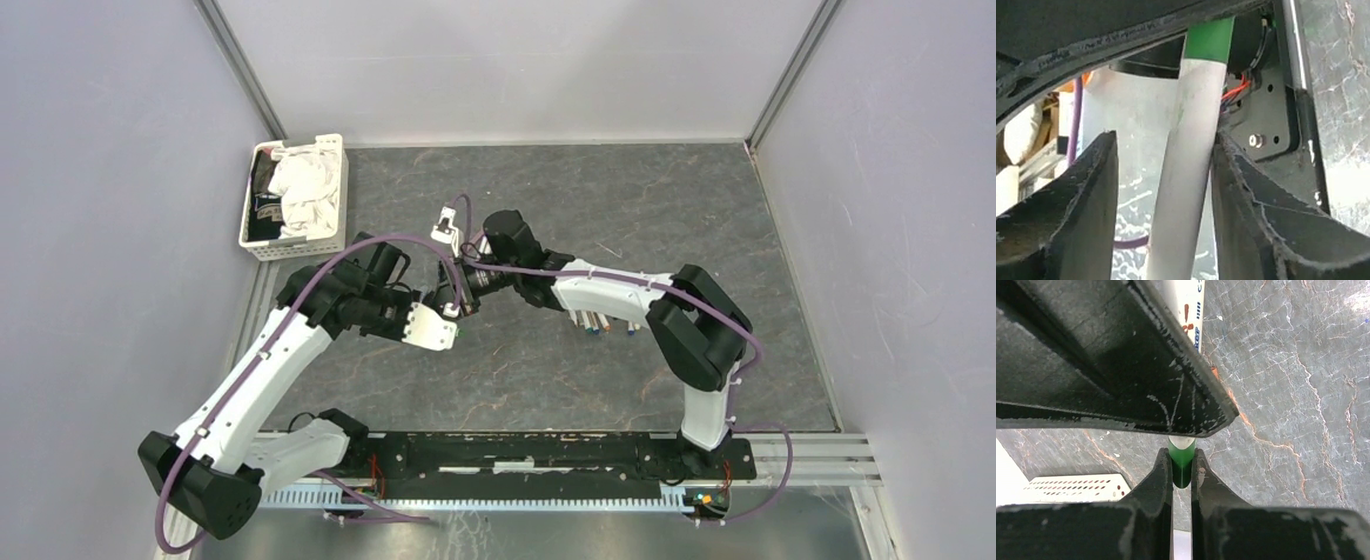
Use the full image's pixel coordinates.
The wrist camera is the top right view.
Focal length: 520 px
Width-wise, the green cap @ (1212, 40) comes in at 0.5 in.
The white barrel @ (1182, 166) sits 5.1 in from the camera.
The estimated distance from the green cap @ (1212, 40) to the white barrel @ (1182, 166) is 1.4 in.
